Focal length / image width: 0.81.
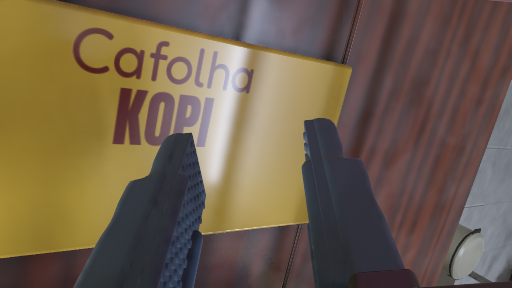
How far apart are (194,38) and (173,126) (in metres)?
0.039

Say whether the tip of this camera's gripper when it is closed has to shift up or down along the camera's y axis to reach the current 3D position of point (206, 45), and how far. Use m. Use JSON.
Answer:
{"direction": "up", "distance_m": 0.049}

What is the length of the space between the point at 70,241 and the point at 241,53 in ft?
0.363

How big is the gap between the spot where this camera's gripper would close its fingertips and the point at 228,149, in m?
0.056

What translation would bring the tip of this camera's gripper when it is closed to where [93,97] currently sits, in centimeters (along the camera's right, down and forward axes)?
(-6.2, -2.4, 0.9)

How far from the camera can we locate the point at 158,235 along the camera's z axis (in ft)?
0.327

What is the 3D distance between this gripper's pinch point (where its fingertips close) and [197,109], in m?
0.049

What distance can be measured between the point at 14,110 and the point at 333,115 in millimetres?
162

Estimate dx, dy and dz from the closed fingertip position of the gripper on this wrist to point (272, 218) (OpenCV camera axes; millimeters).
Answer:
(11, 37, 89)

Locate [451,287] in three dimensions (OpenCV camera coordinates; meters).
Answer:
(0.029, 0.022, 0.063)

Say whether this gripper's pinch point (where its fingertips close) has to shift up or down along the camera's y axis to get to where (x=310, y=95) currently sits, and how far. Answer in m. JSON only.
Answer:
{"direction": "up", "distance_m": 0.032}

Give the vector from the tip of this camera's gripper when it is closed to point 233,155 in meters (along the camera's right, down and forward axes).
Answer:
(-0.010, 0.000, 0.057)

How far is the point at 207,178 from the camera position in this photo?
20.6cm

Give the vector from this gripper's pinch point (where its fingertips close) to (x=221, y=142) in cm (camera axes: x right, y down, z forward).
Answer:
(-1.6, -0.6, 5.0)

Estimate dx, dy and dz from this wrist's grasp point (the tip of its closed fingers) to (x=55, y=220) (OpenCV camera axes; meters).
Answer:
(-0.080, 0.025, 0.016)

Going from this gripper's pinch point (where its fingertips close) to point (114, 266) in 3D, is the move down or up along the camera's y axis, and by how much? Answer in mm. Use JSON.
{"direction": "down", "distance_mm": 21}

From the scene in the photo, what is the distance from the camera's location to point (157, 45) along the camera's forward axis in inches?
6.69

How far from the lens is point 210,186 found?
0.685 feet

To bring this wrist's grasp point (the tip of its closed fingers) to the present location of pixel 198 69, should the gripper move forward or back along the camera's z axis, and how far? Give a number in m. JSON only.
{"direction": "forward", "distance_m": 0.031}

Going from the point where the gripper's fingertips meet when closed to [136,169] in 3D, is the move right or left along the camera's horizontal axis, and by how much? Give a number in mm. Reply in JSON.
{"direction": "left", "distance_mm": 51}
